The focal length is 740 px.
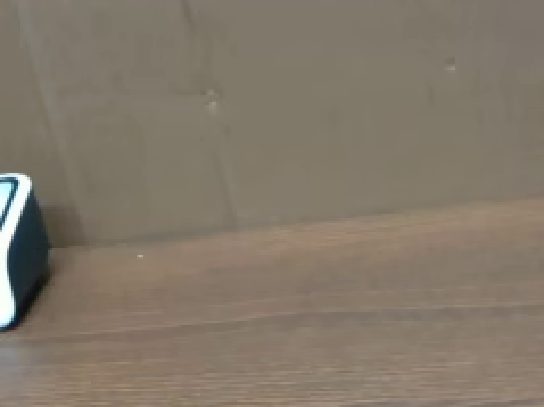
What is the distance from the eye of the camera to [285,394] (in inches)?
16.44

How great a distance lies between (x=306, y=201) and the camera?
25.19 inches

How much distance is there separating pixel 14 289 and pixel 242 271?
176 millimetres

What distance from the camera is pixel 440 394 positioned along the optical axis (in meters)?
0.40

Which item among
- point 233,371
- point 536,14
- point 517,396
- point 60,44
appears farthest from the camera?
point 60,44

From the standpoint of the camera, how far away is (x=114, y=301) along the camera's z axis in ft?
1.85

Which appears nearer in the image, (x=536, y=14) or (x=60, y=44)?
(x=536, y=14)

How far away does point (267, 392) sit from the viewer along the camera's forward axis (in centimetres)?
42.3

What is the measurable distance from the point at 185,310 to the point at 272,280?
0.07 m

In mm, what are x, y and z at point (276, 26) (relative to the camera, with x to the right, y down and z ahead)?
(3, -137, 586)

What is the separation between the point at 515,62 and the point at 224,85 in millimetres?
225

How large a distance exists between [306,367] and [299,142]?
0.23 meters

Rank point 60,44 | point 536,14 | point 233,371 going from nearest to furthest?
point 233,371 < point 536,14 < point 60,44

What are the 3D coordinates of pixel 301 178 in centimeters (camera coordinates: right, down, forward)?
(2.4, -2.0, 63.2)

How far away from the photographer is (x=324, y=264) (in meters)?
0.56

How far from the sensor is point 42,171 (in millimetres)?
671

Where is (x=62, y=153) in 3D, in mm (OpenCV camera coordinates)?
(-189, -44, 659)

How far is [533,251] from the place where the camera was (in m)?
0.52

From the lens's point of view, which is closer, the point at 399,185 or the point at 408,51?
the point at 408,51

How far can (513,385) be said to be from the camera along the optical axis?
1.283ft

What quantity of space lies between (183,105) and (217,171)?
0.209 feet

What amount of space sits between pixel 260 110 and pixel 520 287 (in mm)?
251

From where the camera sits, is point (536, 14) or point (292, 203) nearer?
point (536, 14)
